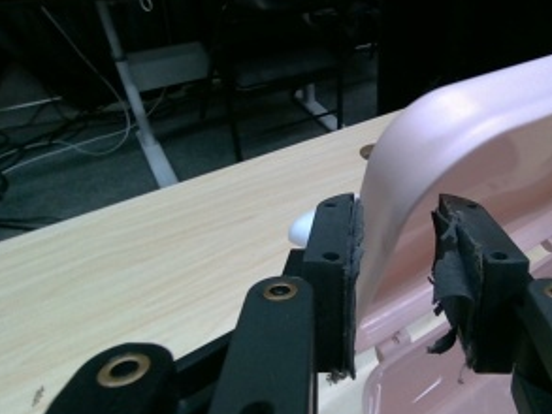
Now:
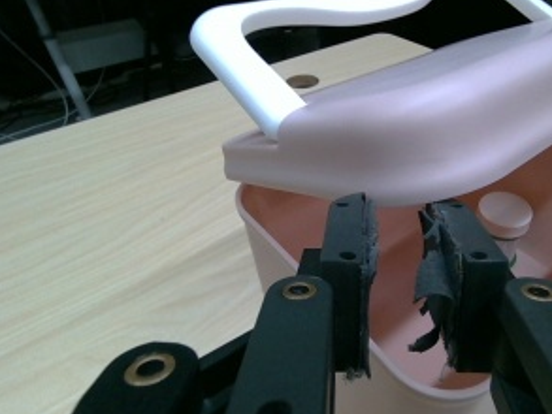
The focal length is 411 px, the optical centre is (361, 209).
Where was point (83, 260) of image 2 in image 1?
hidden
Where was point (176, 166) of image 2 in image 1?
[255, 254]
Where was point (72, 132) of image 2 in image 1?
[153, 202]
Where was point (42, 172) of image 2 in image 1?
[127, 250]
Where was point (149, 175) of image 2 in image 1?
[229, 264]
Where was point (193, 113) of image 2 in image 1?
[269, 187]
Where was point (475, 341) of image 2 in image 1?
on the gripper
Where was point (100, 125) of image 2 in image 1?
[180, 194]
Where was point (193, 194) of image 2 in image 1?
hidden
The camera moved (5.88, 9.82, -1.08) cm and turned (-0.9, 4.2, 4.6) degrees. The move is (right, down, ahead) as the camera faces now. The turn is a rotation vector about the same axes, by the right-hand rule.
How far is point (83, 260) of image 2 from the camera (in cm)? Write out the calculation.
Same point in image 1: hidden, so can't triangulate
Depth ≈ 34.1 cm
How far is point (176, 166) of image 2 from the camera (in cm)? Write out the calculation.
Same point in image 1: (255, 254)
Lens distortion: small
Without the rotation = (255, 254) rotated by (0.9, -4.2, -4.6) degrees = (226, 258)
Parallax in y = 258 - 166 = 92 px
Pixels from centre = 258 - 209 = 49 px
Depth = (focal length * move down - pixels from centre * move ahead) / parallax = (411 * 9.82 - 49 * (-1.08)) / 92 = (4036.02 - (-52.92)) / 92 = 4088.94 / 92 = 44.4 cm
